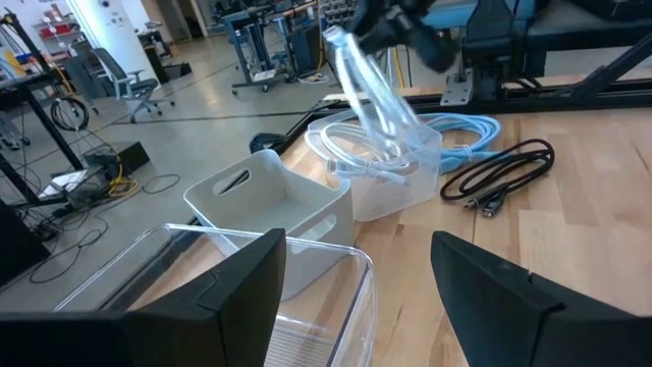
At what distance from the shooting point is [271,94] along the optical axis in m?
4.549

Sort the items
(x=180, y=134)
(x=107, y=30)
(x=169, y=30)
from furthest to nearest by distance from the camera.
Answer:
1. (x=169, y=30)
2. (x=107, y=30)
3. (x=180, y=134)

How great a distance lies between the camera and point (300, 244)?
0.310 metres

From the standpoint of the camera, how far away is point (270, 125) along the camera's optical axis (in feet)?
11.558

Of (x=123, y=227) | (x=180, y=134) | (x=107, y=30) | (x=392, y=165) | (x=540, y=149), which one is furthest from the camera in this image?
(x=107, y=30)

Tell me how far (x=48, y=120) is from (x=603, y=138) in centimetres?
374.8

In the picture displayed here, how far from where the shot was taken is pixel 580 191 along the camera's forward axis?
0.379 meters

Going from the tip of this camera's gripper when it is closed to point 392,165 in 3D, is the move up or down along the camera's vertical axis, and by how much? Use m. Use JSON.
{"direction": "up", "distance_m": 0.045}

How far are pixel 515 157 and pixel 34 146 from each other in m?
4.840

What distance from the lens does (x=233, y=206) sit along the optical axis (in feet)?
1.529

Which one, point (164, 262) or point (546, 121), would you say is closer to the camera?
point (164, 262)

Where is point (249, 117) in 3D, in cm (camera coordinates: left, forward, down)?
(93.9, 388.5, -81.6)

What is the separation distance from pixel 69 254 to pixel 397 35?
8.932ft

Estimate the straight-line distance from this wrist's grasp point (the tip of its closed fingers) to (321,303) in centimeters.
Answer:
23.9

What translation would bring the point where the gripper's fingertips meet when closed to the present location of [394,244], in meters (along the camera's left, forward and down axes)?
(-0.065, 0.264, 0.046)

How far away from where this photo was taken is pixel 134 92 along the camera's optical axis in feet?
16.726

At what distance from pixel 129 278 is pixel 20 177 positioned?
3297 mm

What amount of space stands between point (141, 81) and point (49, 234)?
3.416m

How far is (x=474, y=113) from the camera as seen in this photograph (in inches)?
23.65

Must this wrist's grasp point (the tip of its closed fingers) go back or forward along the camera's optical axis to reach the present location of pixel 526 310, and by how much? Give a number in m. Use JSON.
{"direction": "back", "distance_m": 0.048}

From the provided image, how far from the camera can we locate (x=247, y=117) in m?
3.904

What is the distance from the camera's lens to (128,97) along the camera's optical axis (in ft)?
16.639

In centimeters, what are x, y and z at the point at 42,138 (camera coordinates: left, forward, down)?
(335.6, 382.3, -57.3)

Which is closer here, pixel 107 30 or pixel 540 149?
pixel 540 149

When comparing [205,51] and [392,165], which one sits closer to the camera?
[392,165]

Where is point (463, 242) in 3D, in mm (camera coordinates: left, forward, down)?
(-39, 95, 16)

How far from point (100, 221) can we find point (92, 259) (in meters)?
0.520
